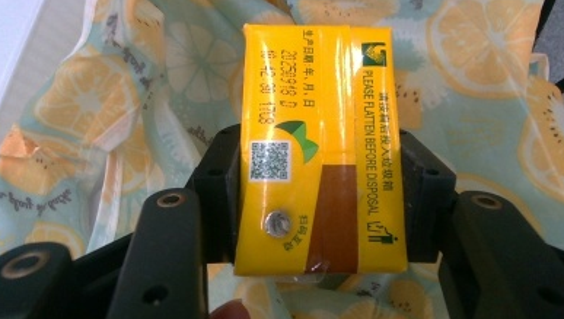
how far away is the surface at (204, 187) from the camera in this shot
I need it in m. 0.078
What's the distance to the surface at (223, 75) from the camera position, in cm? 15.8
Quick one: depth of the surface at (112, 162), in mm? 139
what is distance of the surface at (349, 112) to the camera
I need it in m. 0.090
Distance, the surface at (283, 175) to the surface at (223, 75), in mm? 91
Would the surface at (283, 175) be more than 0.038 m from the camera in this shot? yes
